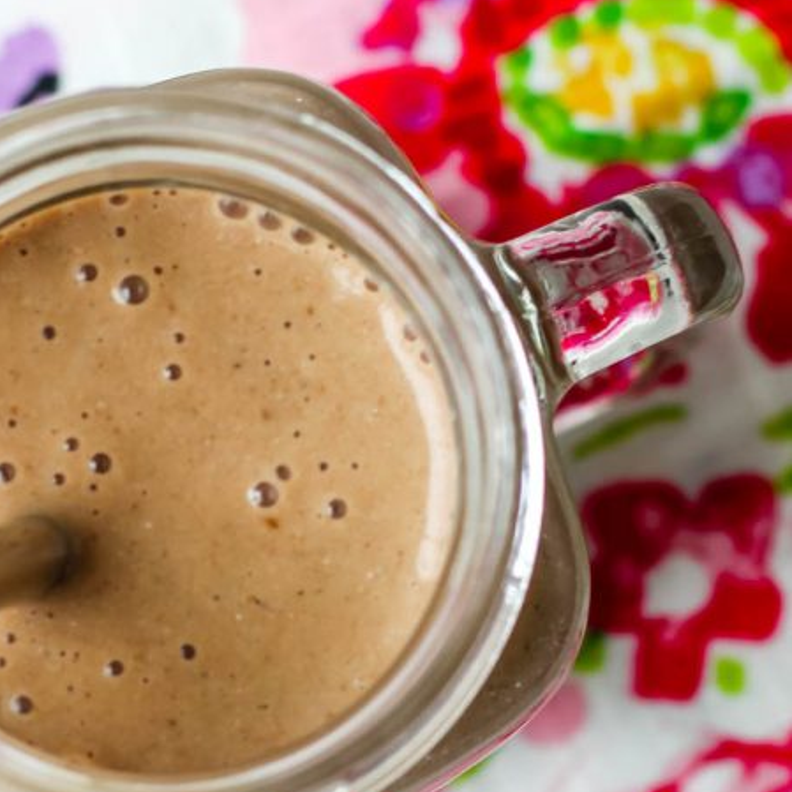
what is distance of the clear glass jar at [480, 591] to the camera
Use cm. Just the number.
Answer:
30.1
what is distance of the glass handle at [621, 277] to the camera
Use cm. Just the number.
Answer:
31.9
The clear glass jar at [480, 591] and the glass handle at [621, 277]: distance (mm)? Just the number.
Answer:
41
